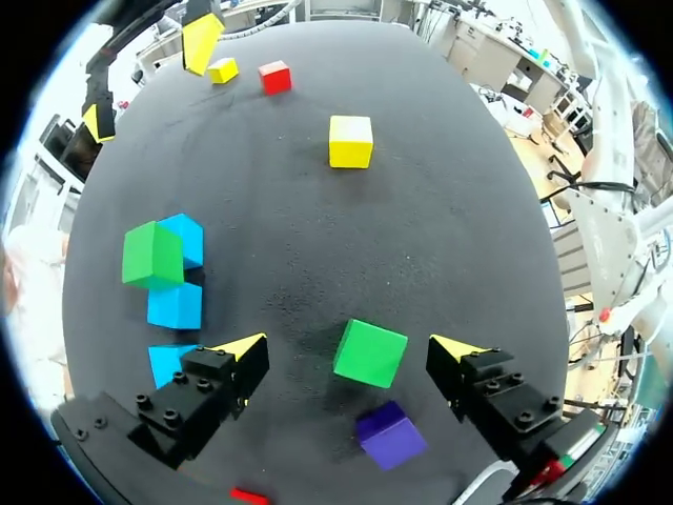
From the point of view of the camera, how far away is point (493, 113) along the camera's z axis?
116.4 cm

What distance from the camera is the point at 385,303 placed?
139 millimetres

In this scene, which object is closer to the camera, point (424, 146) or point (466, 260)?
point (466, 260)

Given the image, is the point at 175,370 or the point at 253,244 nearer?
the point at 175,370

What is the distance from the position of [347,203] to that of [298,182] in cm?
4.2

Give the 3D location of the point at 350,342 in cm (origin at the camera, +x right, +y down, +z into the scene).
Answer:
(0.2, 4.2, 10.3)

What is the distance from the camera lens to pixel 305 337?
0.131m

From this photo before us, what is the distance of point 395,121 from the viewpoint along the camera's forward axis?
18.6 cm

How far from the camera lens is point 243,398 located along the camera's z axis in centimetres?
7.0

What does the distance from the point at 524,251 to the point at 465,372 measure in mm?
159

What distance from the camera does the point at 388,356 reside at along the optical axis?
10.3 cm

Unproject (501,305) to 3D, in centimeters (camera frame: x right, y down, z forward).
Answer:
(12.3, 3.9, 14.2)

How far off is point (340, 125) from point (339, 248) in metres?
0.090

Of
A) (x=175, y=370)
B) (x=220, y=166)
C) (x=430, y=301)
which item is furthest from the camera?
(x=220, y=166)

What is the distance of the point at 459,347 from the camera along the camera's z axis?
0.271 ft

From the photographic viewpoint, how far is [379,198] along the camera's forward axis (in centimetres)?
16.0

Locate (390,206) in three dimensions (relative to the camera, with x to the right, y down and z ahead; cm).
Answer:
(3.2, -3.7, 15.8)

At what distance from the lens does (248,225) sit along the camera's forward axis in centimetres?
14.8

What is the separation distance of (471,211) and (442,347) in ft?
0.409

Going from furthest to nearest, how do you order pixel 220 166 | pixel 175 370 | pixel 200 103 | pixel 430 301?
pixel 200 103 → pixel 220 166 → pixel 430 301 → pixel 175 370

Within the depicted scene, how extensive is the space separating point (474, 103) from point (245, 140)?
0.966ft

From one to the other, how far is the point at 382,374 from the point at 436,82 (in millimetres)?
344

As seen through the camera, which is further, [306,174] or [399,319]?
[306,174]
